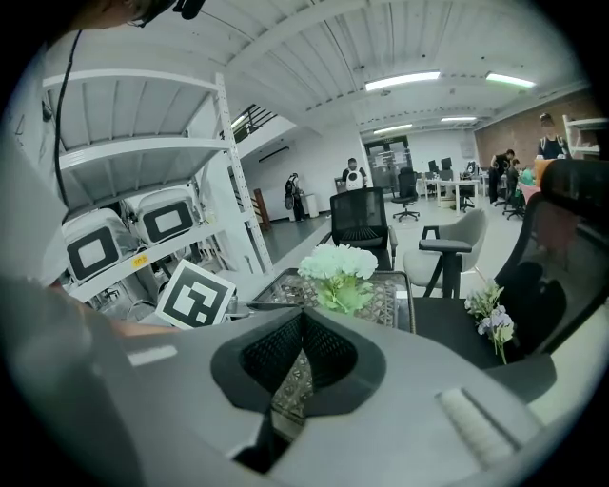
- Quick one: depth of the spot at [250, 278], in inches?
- Roughly 36.9 inches.
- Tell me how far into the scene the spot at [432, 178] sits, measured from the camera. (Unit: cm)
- I'd say 326.2 centimetres.
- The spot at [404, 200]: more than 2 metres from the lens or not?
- Yes.
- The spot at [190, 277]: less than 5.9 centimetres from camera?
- No.
